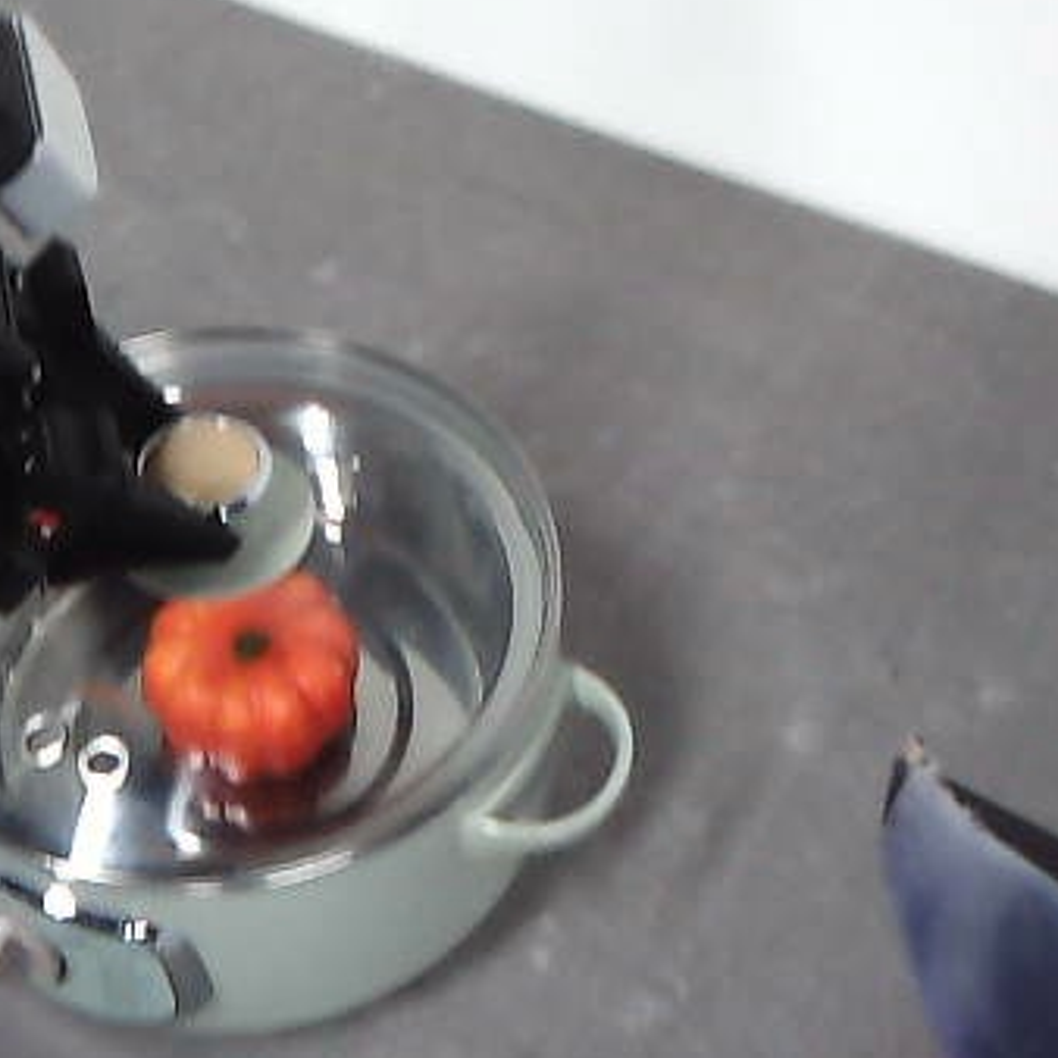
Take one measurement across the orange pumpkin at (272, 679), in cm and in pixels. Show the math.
True span ≈ 7.9 cm
Edge pixels: (151, 707), (358, 660)
Span in the image = sqrt((358 - 151)^2 + (707 - 660)^2) = 212 px
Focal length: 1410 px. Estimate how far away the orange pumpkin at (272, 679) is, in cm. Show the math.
Distance from the camera = focal length * true span / span in the image = 1410 * 7.9 / 212 = 52.5 cm
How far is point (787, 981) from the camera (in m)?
0.539
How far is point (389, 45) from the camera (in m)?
0.929
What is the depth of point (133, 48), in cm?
93.6
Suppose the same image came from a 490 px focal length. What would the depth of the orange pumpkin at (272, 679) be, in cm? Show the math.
Distance from the camera = focal length * true span / span in the image = 490 * 7.9 / 212 = 18.3 cm
